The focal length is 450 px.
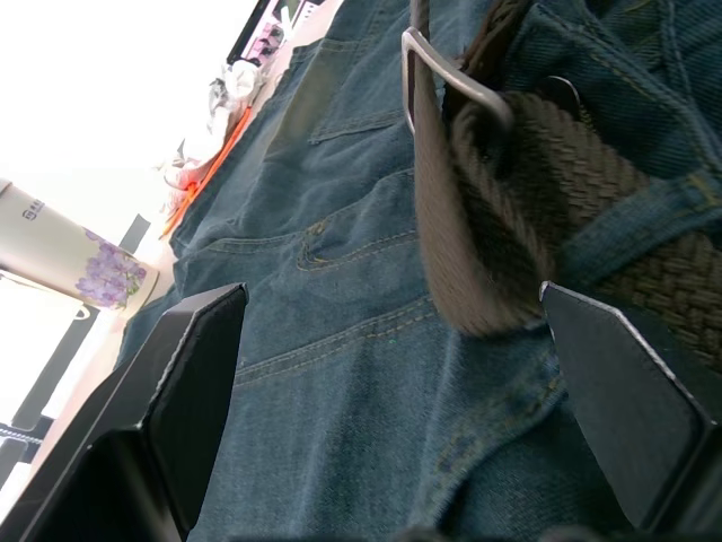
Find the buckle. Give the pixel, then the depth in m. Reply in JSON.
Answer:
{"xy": [452, 78], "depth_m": 0.116}

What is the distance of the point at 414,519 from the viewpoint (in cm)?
12.1

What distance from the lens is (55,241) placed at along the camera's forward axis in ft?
1.424

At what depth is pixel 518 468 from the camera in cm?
10.5

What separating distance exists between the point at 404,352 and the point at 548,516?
0.070 m

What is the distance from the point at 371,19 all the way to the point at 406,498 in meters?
0.352

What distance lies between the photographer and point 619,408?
7.2 cm

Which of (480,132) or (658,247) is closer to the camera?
(658,247)

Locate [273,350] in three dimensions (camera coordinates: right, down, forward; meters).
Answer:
(-0.044, 0.040, 0.225)

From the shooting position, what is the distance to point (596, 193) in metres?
0.105

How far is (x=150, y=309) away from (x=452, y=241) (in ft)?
1.240

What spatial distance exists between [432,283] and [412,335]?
0.030 m

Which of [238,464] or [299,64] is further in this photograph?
[299,64]

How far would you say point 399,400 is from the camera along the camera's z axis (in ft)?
0.485

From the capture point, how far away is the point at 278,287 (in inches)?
9.86

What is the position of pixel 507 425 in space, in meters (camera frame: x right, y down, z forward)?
(0.037, 0.039, 0.112)

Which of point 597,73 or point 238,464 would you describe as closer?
point 597,73

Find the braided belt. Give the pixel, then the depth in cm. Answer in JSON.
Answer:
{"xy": [553, 171], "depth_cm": 11.4}

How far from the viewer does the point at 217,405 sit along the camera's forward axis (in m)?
0.080
